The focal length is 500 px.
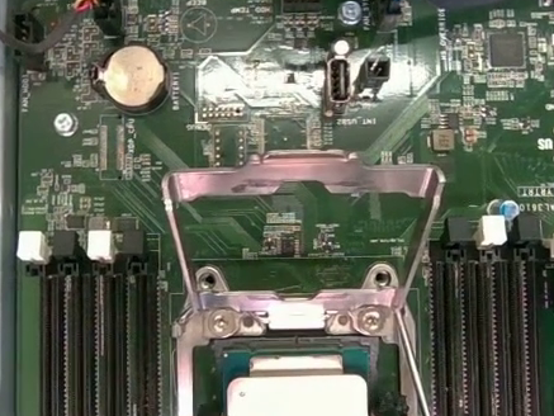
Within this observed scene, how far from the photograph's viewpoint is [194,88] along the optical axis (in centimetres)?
16.6

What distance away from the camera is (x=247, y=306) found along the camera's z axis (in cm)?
15.6

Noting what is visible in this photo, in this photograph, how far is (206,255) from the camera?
16.3 centimetres

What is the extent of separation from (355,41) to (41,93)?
106 mm

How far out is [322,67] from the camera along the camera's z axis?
167mm

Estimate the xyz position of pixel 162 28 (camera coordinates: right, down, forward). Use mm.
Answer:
(-38, -60, 167)

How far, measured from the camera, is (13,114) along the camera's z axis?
163mm

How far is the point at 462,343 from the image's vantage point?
0.16 meters

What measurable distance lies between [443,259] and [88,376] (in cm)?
11.8

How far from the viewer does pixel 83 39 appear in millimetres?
167

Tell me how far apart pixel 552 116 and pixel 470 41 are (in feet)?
0.12

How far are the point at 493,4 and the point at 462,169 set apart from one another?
57 millimetres

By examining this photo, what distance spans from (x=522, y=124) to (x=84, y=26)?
0.15 metres

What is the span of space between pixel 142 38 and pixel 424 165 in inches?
4.03

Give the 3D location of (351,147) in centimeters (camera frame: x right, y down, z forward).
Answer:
(2.4, -2.0, 16.6)

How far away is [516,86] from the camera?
16.7 centimetres

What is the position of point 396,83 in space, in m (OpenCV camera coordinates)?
(0.039, -0.041, 0.167)

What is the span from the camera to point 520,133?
166mm
